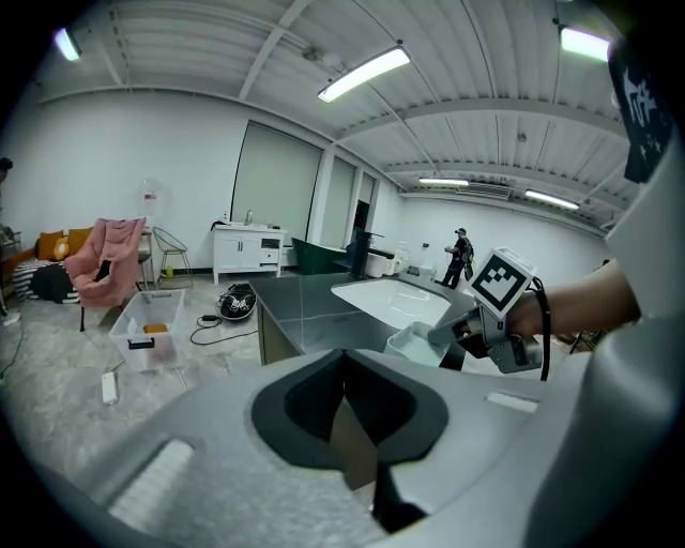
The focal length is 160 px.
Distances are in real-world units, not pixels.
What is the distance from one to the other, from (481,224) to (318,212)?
163.47 inches

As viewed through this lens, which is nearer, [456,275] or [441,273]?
[456,275]

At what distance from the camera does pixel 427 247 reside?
454.5 cm

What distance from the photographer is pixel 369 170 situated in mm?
3772

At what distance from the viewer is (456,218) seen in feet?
12.674

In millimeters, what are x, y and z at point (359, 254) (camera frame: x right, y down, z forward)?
(63, -72, 616)

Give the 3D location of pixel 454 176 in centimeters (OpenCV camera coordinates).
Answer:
(277.6, -241.5, 319.3)

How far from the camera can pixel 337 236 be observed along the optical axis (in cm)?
382.9

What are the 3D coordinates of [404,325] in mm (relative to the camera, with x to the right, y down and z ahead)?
(133, 116, 329)

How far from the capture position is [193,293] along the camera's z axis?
1466 millimetres

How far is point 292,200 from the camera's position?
9.475 ft

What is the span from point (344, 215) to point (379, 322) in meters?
3.770

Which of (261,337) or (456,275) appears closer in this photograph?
(261,337)

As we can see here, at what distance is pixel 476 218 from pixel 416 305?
4.749m

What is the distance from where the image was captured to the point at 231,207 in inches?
85.59

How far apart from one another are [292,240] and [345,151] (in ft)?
7.911

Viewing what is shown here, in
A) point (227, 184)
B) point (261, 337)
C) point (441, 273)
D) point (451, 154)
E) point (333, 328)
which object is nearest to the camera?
point (333, 328)

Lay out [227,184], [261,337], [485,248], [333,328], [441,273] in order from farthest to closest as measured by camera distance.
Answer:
[441,273]
[485,248]
[227,184]
[261,337]
[333,328]

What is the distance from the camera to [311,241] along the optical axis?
3326 millimetres

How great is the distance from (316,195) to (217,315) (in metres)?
2.803

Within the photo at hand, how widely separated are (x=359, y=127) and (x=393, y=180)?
2.219m

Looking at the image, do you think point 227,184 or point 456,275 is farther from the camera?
point 456,275

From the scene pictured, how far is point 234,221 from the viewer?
2277 mm
